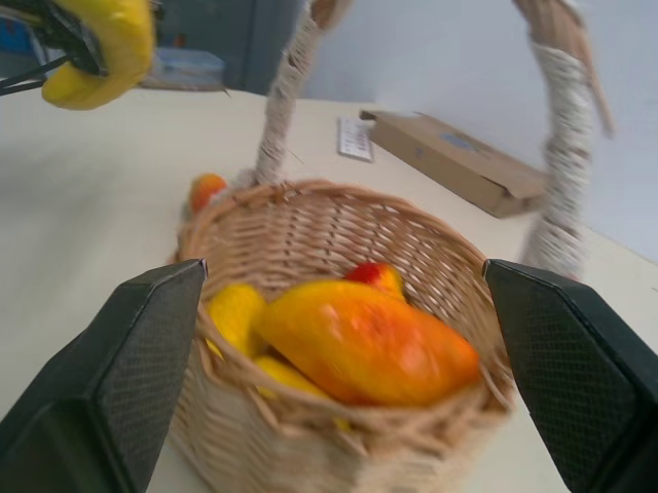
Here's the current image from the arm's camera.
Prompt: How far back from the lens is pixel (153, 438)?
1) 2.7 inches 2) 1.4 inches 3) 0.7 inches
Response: 1)

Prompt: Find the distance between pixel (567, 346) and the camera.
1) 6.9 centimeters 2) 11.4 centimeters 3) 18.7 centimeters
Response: 1)

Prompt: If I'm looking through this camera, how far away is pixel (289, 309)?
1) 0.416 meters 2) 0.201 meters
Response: 2)

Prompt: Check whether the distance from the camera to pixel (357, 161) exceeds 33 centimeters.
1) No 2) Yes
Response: 2)

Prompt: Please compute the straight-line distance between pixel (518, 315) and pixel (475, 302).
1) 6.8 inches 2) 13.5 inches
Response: 1)

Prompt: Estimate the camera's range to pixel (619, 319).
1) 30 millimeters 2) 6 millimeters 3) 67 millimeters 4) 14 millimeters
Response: 3)

